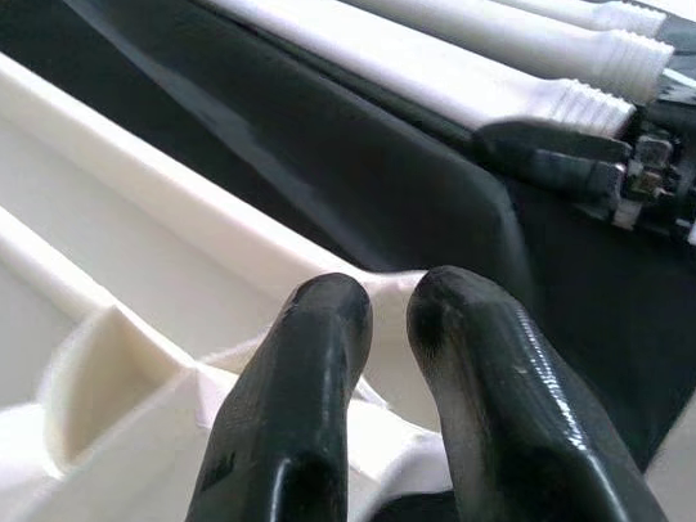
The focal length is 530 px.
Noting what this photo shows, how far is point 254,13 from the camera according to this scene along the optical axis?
14.77 inches

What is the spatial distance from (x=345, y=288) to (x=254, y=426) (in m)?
0.035

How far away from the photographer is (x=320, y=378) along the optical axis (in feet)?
0.212

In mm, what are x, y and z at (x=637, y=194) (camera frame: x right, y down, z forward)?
(135, -31, 243)

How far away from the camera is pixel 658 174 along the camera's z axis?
237 millimetres

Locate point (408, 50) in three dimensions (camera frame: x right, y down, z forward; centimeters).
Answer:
(3.7, -12.8, 31.6)

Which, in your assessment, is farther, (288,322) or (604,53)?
(604,53)

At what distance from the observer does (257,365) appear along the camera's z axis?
6.9 cm

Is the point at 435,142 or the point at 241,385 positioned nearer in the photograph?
the point at 241,385

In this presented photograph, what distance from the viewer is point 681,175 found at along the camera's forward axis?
237 mm

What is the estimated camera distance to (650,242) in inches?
10.33

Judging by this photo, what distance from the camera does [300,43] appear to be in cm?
35.7

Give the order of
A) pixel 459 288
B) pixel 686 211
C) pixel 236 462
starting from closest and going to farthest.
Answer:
pixel 236 462 < pixel 459 288 < pixel 686 211

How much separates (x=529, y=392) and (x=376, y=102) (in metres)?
0.282

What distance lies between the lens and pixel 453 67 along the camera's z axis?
0.300 meters

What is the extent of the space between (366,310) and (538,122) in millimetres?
206

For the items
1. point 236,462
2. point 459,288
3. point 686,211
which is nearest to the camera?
point 236,462

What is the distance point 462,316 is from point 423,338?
16mm

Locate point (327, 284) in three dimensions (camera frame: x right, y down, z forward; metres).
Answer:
(-0.004, 0.004, 0.091)

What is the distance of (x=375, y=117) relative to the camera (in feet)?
1.016

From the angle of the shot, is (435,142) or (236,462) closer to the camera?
(236,462)

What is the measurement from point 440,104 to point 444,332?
0.796 ft

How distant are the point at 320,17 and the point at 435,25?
78mm
